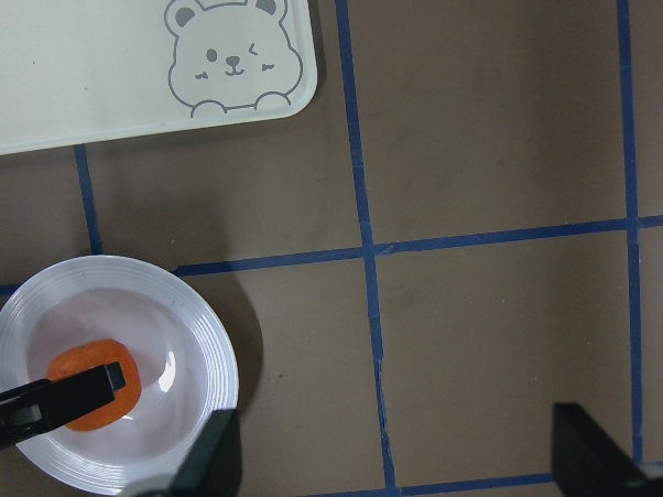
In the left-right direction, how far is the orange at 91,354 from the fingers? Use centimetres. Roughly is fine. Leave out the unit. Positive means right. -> -23
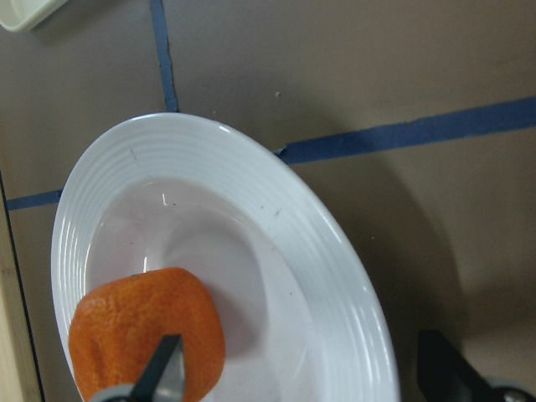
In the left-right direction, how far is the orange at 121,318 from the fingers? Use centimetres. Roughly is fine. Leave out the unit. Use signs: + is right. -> -8
